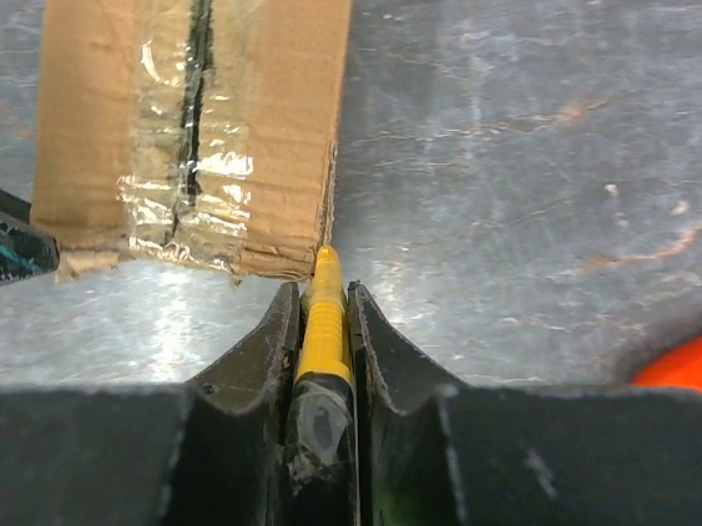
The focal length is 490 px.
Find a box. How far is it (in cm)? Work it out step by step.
Location: (193, 57)
Edges: (40, 84), (338, 109)
Size in the image = √((338 - 40)² + (109 - 84)²) = 299 px
Actual size ≈ 11.7 cm
Depth = focal length × actual size / size in the image = 490 × 11.7 / 299 = 19.2 cm
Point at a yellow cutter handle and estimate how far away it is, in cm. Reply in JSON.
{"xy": [324, 353], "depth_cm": 9.9}
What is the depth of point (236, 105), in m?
0.189
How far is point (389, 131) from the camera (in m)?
0.319
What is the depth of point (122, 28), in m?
0.191
